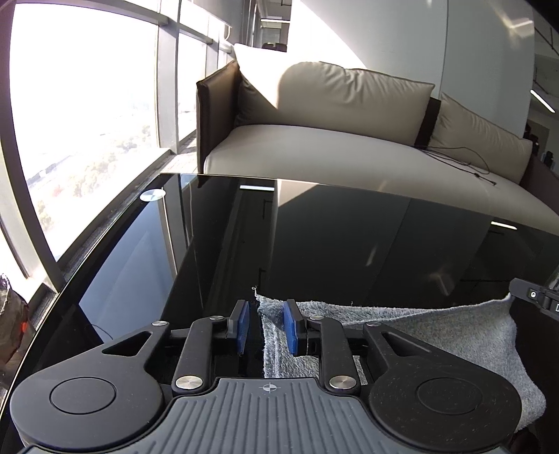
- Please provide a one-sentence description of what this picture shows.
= A black gripper is positioned over a grey cloth on a glossy black table, with a beige sofa and large windows in the background.
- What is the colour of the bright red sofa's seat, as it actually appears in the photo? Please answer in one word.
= Beige
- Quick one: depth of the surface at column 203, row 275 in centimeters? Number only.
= 24.3
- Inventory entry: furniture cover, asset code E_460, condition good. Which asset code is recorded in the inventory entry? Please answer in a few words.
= Asset code E_460
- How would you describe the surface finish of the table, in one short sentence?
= The surface is smooth and glossy, with visible reflections.
